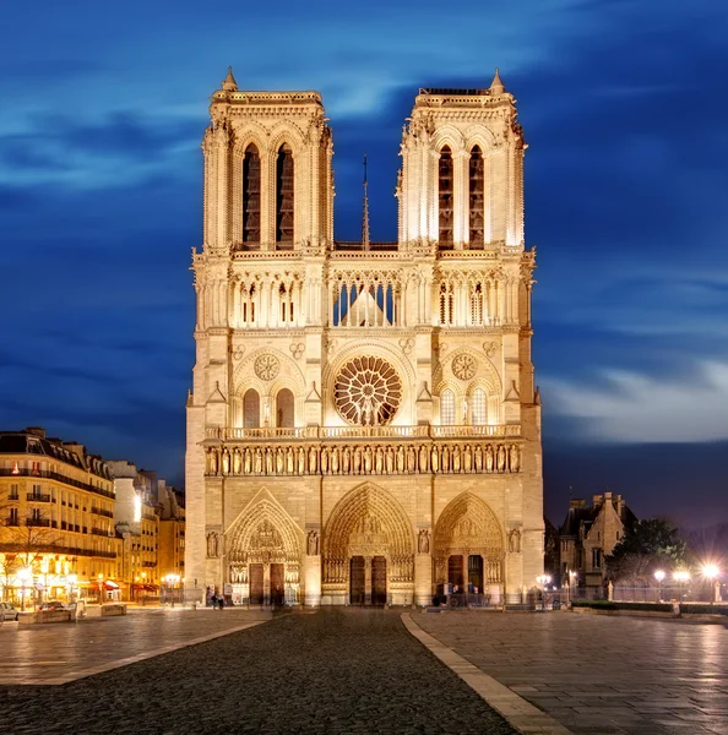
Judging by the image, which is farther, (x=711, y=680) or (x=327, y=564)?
(x=327, y=564)

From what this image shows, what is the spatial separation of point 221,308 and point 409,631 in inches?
1374

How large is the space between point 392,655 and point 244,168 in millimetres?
50472

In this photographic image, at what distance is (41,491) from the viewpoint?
77.2 m

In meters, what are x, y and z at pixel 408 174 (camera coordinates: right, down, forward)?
(2.41, -10.41, 73.62)

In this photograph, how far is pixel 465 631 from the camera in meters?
39.1

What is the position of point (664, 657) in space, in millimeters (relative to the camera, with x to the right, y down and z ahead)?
(5633, 5426, 25547)

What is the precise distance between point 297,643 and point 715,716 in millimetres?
17824

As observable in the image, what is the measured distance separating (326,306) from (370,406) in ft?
18.8

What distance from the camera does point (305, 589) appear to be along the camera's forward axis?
225ft

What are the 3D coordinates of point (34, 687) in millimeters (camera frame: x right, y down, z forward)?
(-4691, 4569, 19453)

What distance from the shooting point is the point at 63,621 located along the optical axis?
48406mm

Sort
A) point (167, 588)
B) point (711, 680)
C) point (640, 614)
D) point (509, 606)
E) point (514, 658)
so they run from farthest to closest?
point (167, 588) > point (509, 606) > point (640, 614) > point (514, 658) > point (711, 680)

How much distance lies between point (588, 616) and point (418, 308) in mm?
22343

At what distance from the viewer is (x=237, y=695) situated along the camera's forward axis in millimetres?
18594

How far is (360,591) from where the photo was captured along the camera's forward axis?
70.4 metres

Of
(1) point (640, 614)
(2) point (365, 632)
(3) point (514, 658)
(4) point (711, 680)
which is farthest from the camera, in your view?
(1) point (640, 614)

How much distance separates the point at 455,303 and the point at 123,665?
162ft

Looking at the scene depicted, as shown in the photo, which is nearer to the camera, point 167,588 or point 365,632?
point 365,632

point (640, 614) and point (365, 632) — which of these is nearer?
point (365, 632)

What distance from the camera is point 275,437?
69688 mm

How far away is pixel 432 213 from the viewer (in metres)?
72.3

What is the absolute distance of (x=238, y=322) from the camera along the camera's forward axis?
236ft
